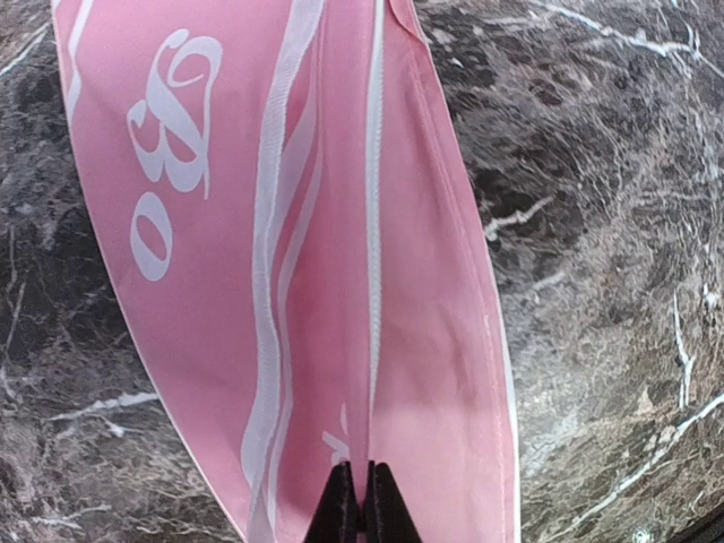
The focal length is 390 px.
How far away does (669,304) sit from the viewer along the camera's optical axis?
16.2 centimetres

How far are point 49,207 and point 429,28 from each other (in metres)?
0.214

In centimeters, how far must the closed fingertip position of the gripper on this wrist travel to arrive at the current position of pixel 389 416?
6.6

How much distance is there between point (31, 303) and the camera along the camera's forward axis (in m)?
0.158

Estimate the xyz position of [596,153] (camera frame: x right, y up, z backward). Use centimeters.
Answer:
(12.3, 6.0, -16.2)

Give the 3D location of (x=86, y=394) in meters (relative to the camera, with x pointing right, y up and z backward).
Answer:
(-0.134, -0.061, -0.158)

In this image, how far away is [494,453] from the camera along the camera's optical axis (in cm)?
15.8

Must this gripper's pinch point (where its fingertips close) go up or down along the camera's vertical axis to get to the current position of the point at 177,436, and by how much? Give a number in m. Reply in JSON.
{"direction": "down", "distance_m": 0.022}

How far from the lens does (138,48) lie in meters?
0.154

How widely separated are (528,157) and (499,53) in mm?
56

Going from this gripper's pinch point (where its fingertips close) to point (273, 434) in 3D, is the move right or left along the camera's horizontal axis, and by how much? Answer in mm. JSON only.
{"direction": "left", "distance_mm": 35}

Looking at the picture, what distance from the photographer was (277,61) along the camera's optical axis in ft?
0.502

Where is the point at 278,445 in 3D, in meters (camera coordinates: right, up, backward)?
(-0.030, -0.070, -0.147)

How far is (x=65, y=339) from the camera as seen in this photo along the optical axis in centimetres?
15.8

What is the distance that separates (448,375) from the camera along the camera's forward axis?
6.20 inches

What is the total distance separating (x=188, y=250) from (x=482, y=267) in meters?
0.125

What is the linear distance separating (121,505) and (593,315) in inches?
10.30

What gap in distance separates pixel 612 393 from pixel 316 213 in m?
0.170

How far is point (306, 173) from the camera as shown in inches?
6.01

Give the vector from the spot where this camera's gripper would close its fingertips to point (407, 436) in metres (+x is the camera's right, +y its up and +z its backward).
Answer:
(0.021, -0.017, -0.065)

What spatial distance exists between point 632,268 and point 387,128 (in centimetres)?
14.0

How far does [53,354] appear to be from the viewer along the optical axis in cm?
15.8
